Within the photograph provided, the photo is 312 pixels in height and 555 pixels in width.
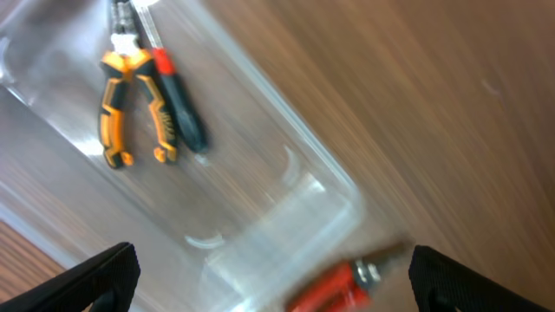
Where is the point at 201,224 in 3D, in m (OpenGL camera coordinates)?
(-0.076, -0.073, -0.293)

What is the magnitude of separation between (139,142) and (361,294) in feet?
0.943

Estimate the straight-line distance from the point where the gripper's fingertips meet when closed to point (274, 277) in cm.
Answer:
24.1

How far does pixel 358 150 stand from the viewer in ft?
0.955

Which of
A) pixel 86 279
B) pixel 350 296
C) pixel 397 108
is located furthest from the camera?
pixel 350 296

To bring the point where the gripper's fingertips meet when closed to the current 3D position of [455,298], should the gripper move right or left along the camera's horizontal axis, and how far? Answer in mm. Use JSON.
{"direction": "right", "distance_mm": 47}

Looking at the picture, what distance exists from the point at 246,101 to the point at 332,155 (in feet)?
0.336

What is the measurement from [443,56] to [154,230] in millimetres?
342

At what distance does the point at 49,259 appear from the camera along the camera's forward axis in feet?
0.940

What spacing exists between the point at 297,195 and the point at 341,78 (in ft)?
0.413

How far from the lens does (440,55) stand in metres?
0.278

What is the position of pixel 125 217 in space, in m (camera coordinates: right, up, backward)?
(-0.152, -0.063, -0.284)

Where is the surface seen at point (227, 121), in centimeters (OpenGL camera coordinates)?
(-4.6, 3.2, -27.3)

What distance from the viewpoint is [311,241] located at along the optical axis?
1.010 feet

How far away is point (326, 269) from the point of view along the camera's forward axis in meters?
0.317

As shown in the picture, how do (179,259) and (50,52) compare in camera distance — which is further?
(179,259)

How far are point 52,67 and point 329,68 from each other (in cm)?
25.2

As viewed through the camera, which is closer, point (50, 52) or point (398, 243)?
point (50, 52)

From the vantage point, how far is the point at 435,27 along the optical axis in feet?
0.892

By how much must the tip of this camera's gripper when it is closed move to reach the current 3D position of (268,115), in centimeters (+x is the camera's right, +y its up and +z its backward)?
(-0.6, 7.3, -18.0)

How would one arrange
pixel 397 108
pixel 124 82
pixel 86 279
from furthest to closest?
pixel 397 108 → pixel 124 82 → pixel 86 279

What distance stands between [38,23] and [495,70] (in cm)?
43.5

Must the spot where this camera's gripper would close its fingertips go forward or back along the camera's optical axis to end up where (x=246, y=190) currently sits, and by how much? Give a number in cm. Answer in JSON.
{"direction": "forward", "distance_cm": 19.5}

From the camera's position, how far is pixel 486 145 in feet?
0.993

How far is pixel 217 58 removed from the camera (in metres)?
0.260

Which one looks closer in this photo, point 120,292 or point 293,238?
point 120,292

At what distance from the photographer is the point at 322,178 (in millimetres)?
294
